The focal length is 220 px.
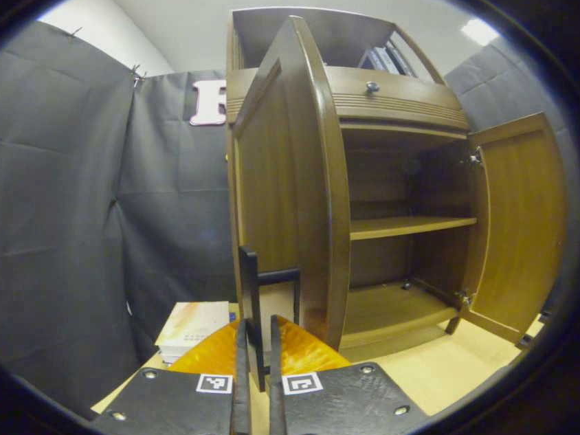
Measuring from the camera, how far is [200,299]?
36.33 inches

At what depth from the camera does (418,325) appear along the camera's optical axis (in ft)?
1.48

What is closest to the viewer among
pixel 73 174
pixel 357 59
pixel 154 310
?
pixel 73 174

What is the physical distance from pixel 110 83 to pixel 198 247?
112.8 cm

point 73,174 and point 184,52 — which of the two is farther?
point 184,52

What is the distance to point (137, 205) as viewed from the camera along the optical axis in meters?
0.81

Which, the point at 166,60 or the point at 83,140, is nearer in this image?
the point at 83,140

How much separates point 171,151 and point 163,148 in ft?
0.16

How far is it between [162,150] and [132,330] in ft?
3.32

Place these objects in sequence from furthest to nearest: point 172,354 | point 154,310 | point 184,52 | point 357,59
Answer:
point 184,52 → point 154,310 → point 357,59 → point 172,354

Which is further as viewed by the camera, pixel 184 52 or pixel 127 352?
pixel 184 52

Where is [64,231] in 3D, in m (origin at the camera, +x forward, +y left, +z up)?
(0.458, 0.769, -0.067)

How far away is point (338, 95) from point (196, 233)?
826mm

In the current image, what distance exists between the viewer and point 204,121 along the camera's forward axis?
0.95 meters

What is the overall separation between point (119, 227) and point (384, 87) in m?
1.10

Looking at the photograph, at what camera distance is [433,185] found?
0.62m

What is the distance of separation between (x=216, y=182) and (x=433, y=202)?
2.897ft

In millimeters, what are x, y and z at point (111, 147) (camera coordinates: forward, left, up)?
(716, 807, 370)

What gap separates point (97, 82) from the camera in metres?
0.55

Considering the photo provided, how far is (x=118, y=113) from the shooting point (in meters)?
0.74

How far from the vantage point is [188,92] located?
37.28 inches

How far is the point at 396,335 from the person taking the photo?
1.396 ft

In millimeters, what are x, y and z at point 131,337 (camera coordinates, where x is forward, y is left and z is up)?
(632, 651, -612)
